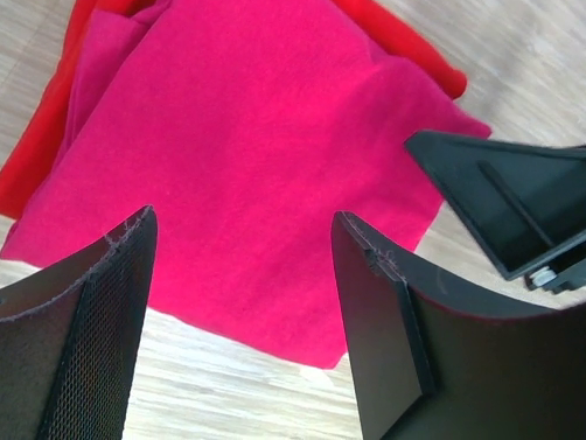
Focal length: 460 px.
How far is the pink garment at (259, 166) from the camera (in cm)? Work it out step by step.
Actual size ≈ 18.5 cm
Edge pixels: (164, 312), (353, 24)
Size in pixels = √((353 - 164)² + (312 - 24)²) = 344 px
Distance from the camera = focal length · actual size / size in pixels = 460 · 18.5 / 344 = 24.7 cm
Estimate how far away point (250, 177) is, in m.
0.246
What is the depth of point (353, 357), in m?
0.121
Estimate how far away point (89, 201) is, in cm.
21.7
